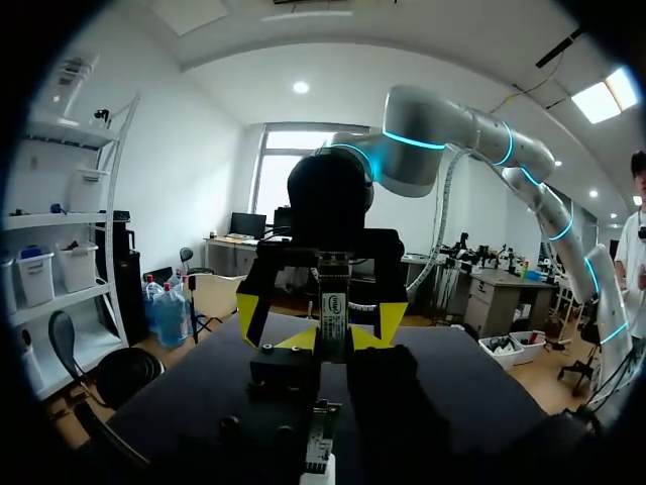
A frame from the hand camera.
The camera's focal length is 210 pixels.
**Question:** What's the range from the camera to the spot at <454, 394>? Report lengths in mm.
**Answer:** 267 millimeters

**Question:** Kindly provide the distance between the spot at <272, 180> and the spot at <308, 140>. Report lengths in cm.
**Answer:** 84.0 centimeters

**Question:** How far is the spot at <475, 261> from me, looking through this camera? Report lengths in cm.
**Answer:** 173.0 centimeters

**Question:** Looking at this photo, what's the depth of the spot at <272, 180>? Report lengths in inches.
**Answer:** 123.4 inches

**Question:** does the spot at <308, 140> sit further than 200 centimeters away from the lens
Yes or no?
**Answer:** Yes

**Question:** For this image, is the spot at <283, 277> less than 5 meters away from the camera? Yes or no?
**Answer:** Yes

